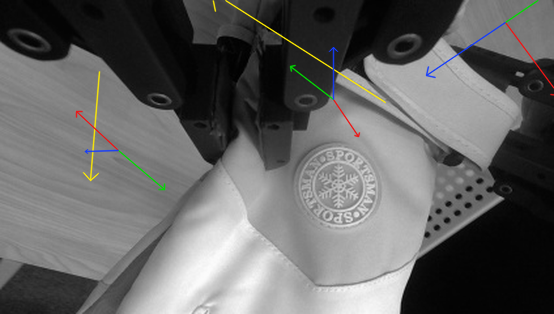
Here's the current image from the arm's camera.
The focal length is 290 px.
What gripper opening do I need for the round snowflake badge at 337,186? approx. 1.1 inches
